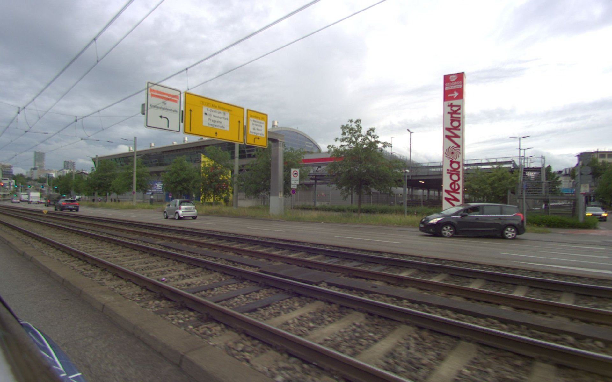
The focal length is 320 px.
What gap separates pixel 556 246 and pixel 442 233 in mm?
4033

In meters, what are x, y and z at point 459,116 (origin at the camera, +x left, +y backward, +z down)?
(-10.23, -20.51, -4.58)

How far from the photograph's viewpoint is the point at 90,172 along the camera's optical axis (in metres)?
70.1

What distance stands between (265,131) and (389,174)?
34.4ft

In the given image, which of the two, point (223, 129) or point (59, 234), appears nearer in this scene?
point (59, 234)

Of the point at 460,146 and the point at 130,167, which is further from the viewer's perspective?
the point at 130,167

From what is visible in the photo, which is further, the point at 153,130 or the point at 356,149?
the point at 356,149

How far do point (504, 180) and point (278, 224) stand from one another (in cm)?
1798

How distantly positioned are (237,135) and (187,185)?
22.7m

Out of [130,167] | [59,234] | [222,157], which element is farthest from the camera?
[130,167]

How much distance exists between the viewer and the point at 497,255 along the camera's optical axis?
8.98m

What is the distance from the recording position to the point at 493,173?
25110 mm

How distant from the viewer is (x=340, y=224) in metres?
22.3

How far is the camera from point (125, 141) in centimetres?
5107

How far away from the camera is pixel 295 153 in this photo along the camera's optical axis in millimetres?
31978

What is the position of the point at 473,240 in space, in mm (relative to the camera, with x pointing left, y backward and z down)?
(-7373, -13607, 2097)

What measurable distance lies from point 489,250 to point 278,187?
19465 millimetres

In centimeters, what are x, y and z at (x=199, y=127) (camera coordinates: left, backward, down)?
(699, -2174, -413)

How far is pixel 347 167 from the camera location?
2326cm

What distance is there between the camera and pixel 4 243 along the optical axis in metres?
10.0

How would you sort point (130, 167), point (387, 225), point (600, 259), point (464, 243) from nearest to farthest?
point (600, 259) → point (464, 243) → point (387, 225) → point (130, 167)

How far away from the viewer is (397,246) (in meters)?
10.6

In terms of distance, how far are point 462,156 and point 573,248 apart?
1042 centimetres
